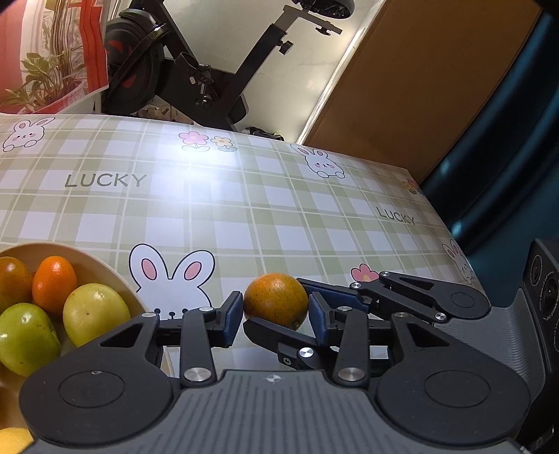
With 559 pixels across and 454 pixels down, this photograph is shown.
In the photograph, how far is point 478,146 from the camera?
0.429 metres

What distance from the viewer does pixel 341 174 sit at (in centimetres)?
40.2

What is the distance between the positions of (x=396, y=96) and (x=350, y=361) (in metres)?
0.576

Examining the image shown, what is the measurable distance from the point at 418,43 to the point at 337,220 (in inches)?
17.16

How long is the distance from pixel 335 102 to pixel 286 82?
615mm

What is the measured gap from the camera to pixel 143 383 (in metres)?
0.052

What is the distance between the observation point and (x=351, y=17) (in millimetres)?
737

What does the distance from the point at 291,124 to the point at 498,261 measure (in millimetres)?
1019

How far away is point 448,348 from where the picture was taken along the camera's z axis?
61 mm

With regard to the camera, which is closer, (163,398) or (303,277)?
(163,398)

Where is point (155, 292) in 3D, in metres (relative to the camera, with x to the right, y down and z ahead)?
(-0.091, 0.043, 0.182)

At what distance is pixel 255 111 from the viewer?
1.118 m

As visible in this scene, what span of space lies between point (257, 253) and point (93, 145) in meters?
0.238

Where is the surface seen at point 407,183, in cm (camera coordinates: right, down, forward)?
(28.6, -11.3, 50.1)

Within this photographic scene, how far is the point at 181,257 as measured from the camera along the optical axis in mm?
209

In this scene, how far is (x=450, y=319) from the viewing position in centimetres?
12.6

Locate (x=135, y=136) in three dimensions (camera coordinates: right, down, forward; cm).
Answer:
(-17.7, -12.6, 28.1)

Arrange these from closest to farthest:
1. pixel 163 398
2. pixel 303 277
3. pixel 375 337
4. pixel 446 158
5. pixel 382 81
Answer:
1. pixel 163 398
2. pixel 375 337
3. pixel 303 277
4. pixel 382 81
5. pixel 446 158

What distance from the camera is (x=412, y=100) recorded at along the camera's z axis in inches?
17.96

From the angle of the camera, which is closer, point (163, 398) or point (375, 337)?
point (163, 398)

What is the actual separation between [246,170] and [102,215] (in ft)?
0.588

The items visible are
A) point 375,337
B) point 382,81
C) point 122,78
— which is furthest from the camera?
point 122,78

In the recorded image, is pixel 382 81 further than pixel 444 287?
Yes
